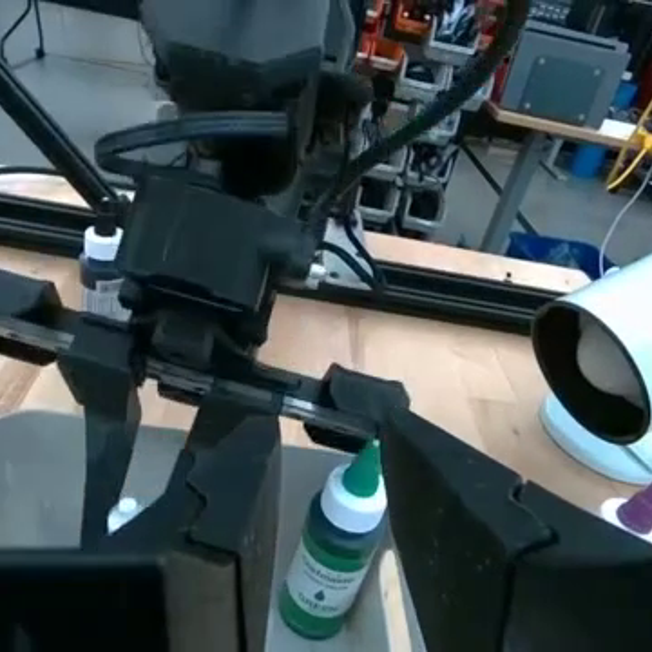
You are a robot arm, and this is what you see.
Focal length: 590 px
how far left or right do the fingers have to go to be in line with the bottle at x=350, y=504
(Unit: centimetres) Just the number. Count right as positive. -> 2.0
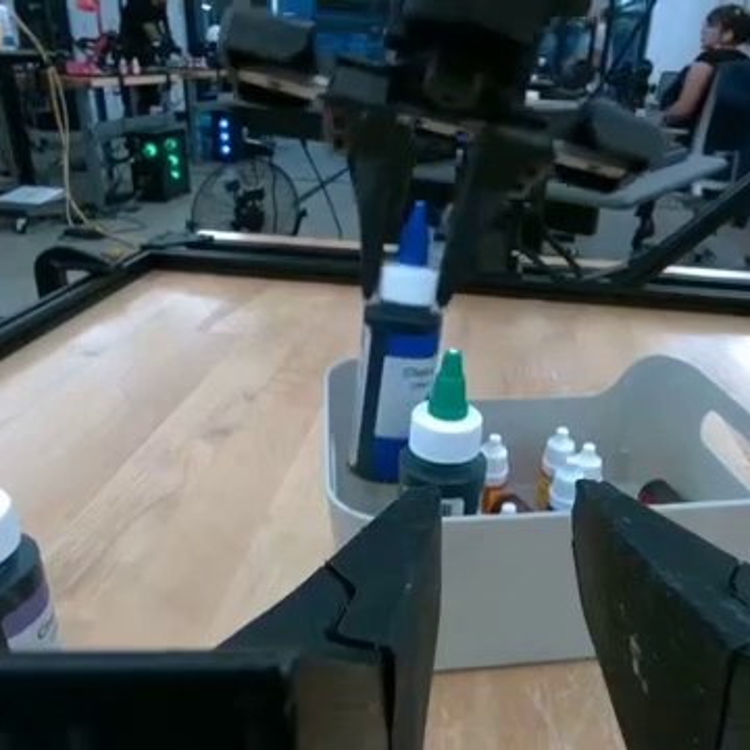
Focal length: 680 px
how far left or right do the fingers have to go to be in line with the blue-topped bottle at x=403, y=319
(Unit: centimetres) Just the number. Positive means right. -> -2.5
